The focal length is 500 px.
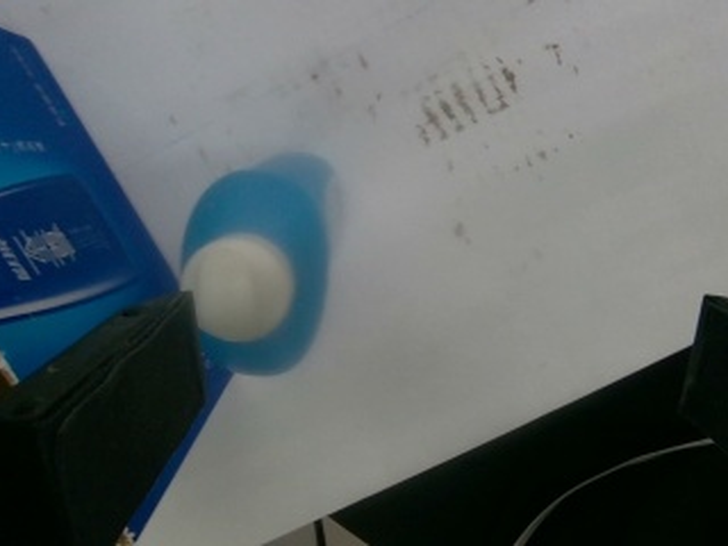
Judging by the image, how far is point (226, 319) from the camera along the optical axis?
14.7cm

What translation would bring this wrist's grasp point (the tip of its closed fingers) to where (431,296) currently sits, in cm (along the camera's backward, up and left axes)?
(-23.7, -0.9, -3.2)

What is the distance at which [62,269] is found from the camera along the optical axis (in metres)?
0.235

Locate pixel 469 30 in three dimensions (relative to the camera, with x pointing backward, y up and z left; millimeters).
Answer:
(-307, 153, -67)

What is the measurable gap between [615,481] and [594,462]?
25 mm

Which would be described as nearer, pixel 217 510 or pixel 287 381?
pixel 287 381

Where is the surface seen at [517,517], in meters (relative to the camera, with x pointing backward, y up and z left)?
(-0.516, -0.262, -0.164)

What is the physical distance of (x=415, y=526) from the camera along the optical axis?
0.517 m

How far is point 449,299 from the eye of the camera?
0.350 metres

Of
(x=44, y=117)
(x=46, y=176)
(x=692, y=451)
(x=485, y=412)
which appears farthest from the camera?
(x=692, y=451)

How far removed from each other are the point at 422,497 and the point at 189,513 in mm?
233

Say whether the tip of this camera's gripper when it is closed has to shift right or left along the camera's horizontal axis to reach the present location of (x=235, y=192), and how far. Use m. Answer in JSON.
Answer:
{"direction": "left", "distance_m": 0.060}

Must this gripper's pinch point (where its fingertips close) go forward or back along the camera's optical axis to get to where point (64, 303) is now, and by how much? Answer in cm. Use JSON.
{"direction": "forward", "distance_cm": 11.4}

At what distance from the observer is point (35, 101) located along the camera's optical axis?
10.97 inches

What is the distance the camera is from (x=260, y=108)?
318 millimetres

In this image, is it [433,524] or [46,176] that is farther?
[433,524]

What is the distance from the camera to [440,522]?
1.697 ft

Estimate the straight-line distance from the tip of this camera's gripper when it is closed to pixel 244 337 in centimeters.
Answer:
6.8

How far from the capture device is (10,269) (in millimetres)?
205

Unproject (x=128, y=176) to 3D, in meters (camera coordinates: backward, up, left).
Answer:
(-0.327, 0.062, 0.151)

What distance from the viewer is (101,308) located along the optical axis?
25.0cm

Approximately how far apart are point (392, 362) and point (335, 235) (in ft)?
0.336

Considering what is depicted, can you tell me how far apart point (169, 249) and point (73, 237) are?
85 mm

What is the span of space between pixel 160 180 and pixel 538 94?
0.253 m

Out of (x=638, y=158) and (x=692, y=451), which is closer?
(x=638, y=158)

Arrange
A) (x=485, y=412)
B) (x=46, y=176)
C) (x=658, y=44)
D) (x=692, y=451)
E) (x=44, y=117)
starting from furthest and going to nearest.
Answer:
(x=692, y=451) > (x=485, y=412) > (x=658, y=44) > (x=44, y=117) > (x=46, y=176)

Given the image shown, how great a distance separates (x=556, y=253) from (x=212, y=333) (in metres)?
0.265
